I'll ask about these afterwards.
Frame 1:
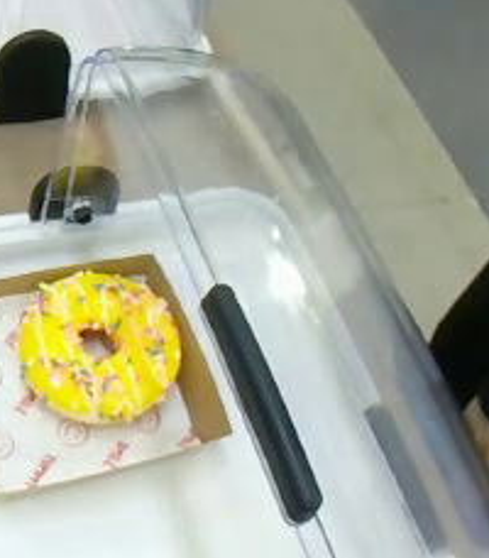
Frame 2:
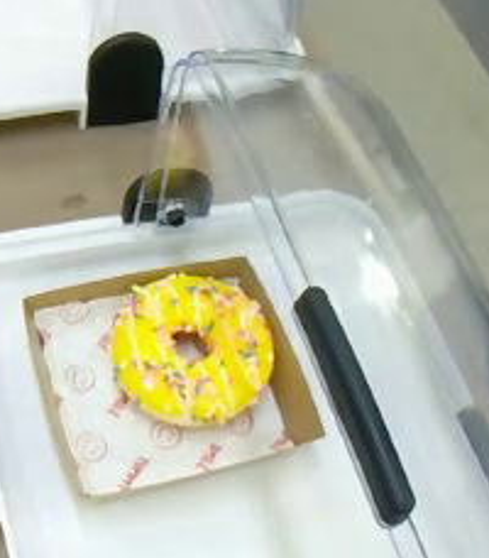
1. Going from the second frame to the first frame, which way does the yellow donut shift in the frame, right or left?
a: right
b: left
b: left
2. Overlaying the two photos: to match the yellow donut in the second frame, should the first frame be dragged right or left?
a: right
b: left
a: right
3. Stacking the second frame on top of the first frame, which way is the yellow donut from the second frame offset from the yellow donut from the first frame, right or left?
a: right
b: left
a: right
